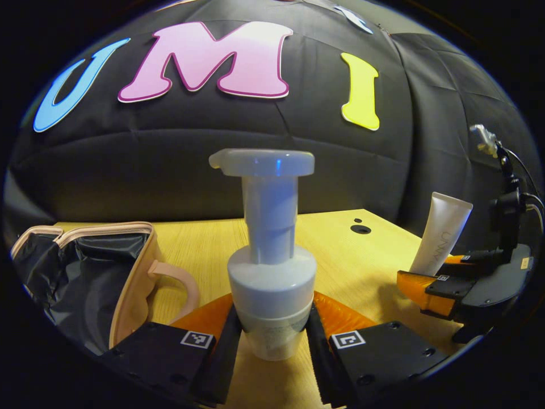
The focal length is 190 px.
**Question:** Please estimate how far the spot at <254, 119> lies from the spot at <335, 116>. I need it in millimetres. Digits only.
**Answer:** 203

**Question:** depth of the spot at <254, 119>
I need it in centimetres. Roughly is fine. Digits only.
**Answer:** 33

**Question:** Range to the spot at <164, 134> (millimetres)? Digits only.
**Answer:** 290

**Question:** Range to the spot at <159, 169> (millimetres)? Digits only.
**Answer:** 321

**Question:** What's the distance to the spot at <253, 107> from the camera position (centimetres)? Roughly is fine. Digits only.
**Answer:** 32

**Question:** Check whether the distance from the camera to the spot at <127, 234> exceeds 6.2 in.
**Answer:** Yes

